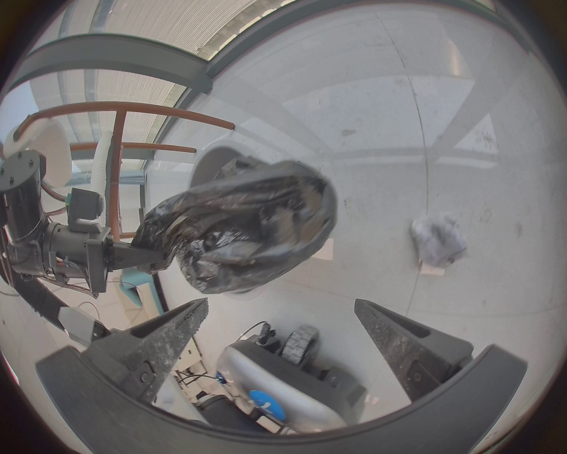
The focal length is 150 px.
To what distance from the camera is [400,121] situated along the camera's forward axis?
0.746 ft

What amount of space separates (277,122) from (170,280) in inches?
76.84

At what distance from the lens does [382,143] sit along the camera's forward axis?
0.259 m

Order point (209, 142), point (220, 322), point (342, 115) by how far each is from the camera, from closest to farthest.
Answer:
1. point (342, 115)
2. point (209, 142)
3. point (220, 322)

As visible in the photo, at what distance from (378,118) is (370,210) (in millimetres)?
203

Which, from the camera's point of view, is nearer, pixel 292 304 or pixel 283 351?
pixel 283 351

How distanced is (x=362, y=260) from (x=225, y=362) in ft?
1.547

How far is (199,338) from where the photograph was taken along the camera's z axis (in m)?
1.268

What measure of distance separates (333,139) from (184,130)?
988 mm

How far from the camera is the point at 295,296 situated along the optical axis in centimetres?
44.7

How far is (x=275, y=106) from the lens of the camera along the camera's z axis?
0.395m

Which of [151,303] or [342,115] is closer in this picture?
[342,115]

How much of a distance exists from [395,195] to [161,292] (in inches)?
125.22

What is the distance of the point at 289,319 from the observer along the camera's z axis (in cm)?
47.5

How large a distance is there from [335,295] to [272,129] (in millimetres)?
504

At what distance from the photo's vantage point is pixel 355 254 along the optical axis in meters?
0.329

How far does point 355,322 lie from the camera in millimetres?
343

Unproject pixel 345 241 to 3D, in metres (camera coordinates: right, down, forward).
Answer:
(0.146, 0.032, 0.339)

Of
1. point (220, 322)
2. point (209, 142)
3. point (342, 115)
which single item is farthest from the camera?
point (220, 322)

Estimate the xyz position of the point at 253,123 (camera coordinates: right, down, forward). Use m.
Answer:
(-0.098, -0.347, 0.452)

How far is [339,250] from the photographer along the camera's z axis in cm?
35.1

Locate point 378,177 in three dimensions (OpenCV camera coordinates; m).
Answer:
(0.199, -0.103, 0.278)
